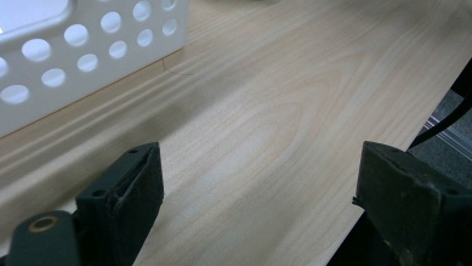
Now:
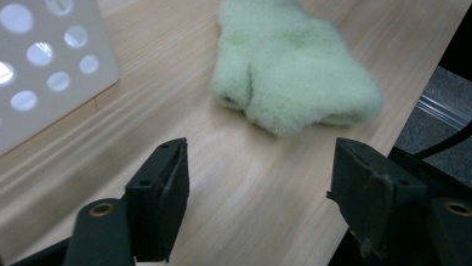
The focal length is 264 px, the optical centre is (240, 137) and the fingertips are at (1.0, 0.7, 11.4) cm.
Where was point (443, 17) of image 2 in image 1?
[468, 34]
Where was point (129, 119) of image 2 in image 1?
[192, 81]
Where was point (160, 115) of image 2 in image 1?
[219, 82]
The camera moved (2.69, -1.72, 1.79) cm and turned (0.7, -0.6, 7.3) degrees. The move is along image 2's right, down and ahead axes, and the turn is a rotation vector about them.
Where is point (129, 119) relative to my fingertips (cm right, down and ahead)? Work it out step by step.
Match in image 1: (192, 81)
Lens distortion: small
With the camera's turn undone = (192, 81) rotated by (-0.7, 0.6, -7.3) degrees = (188, 91)
Shift in x = 188 - 129 = 59 px
Pixels from centre = 188 - 240 = -52 px
Depth = (focal length * move right - pixels from centre * move ahead) / shift = (264 * 2.69 - (-52) * 1.79) / 59 = (710.16 - (-93.08)) / 59 = 803.24 / 59 = 13.6 cm
Right of the camera = (x - centre x) * depth / focal length = (129 - 240) * 13.6 / 264 = -5.7 cm
Down from the camera = (y - centre y) * depth / focal length = (119 - 137) * 13.6 / 264 = -0.9 cm
Offset = (right, down, depth) - fingertips = (-5.7, -0.9, 13.6) - (1.0, 0.7, 11.4) = (-6.7, -1.6, 2.2) cm
Would the fingertips close on that exact spot? no
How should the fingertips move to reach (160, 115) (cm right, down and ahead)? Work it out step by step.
Match in image 1: (219, 82)
Lens distortion: small
With the camera's turn undone = (219, 82) rotated by (-0.7, 0.6, -7.3) degrees = (215, 88)
Shift in x = 215 - 160 = 55 px
Pixels from centre = 215 - 240 = -25 px
Depth = (focal length * move right - pixels from centre * move ahead) / shift = (264 * 2.69 - (-25) * 1.79) / 55 = (710.16 - (-44.75)) / 55 = 754.91 / 55 = 13.7 cm
Right of the camera = (x - centre x) * depth / focal length = (160 - 240) * 13.7 / 264 = -4.2 cm
Down from the camera = (y - centre y) * depth / focal length = (115 - 137) * 13.7 / 264 = -1.1 cm
Offset = (right, down, depth) - fingertips = (-4.2, -1.1, 13.7) - (1.0, 0.7, 11.4) = (-5.2, -1.8, 2.3) cm
Would the fingertips close on that exact spot? no
